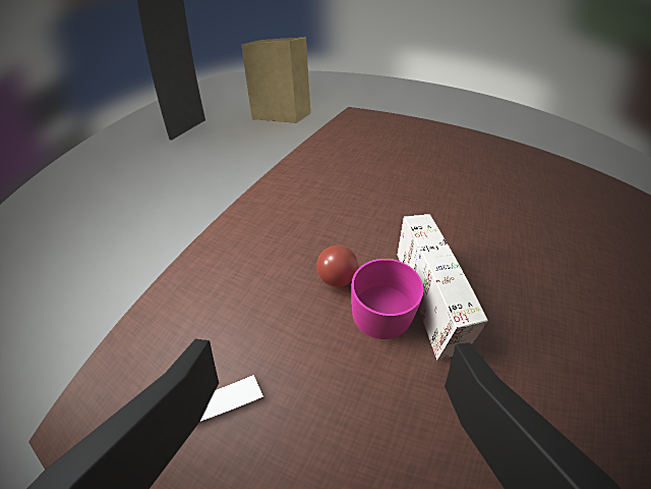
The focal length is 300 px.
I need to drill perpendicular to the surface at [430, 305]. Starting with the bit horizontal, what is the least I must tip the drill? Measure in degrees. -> 0
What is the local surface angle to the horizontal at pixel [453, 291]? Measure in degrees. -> 0
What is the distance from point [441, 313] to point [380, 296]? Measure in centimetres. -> 7.5
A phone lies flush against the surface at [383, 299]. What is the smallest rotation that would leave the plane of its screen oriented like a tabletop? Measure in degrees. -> 0
